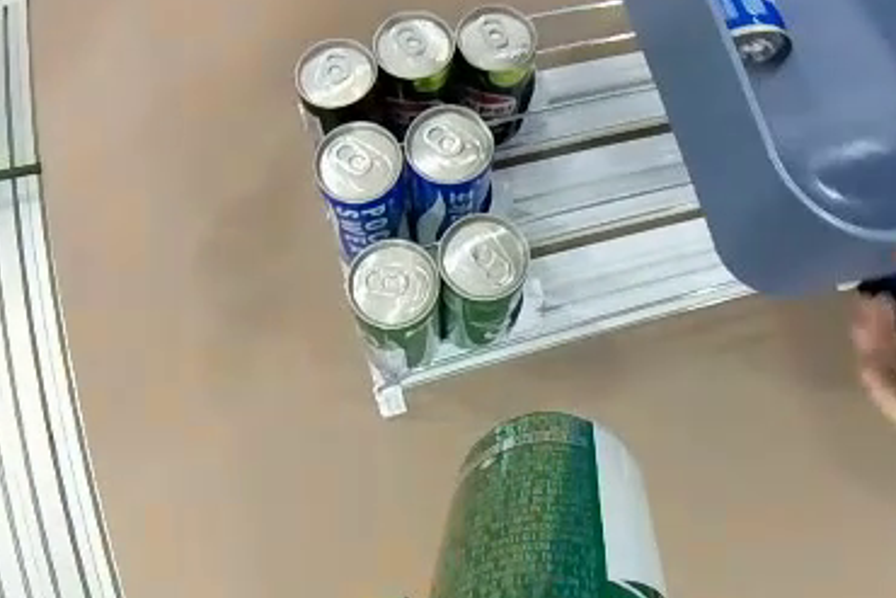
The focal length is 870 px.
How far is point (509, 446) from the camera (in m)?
0.192
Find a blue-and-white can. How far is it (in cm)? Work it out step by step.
Pixel: (449, 146)
Edge pixels: (412, 174), (490, 174)
Span in pixels = 490 - 412 = 78 px
Actual span ≈ 4.5 cm
Distance = focal length · actual span / span in pixels = 870 · 4.5 / 78 = 50.2 cm
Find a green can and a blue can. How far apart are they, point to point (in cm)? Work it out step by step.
Green can: pixel (480, 255), depth ≈ 48.2 cm
Blue can: pixel (364, 182), depth ≈ 48.1 cm
Offset in the image plane ≈ 8.0 cm
Depth offset = 48.2 - 48.1 = 0.1 cm
Straight-line distance = √(offset in the image plane² + depth offset²) = √(8.0² + 0.1²) = 8.0 cm
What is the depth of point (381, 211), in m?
0.503
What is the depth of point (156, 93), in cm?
62.8
